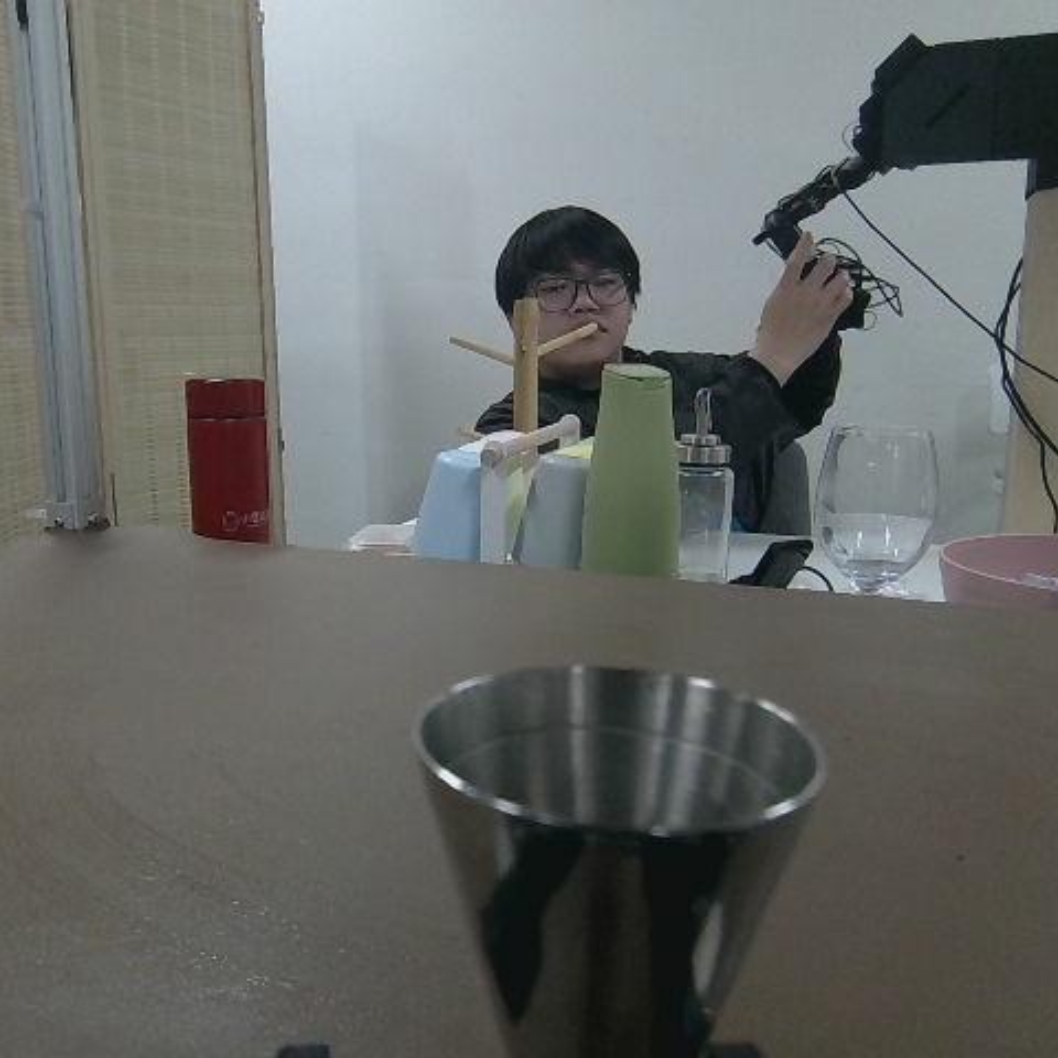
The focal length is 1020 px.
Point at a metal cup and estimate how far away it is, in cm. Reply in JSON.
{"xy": [620, 805], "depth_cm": 13.8}
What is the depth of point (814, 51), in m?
2.254
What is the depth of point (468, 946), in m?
0.277
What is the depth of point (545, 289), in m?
1.425
